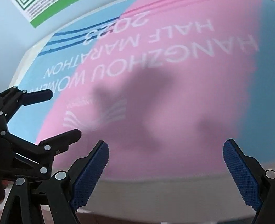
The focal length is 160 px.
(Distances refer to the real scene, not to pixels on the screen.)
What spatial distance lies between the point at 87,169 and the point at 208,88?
218 mm

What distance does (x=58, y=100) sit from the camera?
0.393 meters

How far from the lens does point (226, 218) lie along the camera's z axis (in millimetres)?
154

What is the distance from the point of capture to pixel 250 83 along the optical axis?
0.206 metres

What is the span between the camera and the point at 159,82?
0.924 feet

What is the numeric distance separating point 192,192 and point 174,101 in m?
0.144

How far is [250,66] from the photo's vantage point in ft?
0.708

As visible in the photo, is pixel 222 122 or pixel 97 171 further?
pixel 222 122

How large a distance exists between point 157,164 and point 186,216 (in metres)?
0.089

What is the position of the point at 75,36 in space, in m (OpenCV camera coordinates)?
(-0.242, -0.268, 0.516)

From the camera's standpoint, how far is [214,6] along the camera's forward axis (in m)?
0.308

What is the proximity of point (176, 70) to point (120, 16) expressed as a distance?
0.309m

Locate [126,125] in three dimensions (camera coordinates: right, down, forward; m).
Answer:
(-0.020, 0.024, 0.275)

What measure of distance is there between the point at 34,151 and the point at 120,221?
0.176m

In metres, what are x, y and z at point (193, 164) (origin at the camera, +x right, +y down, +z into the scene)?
(0.075, 0.074, 0.204)

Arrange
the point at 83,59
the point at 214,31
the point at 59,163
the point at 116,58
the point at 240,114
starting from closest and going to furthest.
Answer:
the point at 240,114, the point at 214,31, the point at 59,163, the point at 116,58, the point at 83,59

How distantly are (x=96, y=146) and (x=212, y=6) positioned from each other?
41.6cm

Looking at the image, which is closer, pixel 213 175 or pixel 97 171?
pixel 97 171

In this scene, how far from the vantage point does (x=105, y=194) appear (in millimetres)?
240

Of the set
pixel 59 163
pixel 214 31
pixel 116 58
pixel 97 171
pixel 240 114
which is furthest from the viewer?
pixel 116 58

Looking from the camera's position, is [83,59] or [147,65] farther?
[83,59]

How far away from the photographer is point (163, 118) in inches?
9.88

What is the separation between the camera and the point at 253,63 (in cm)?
21.5
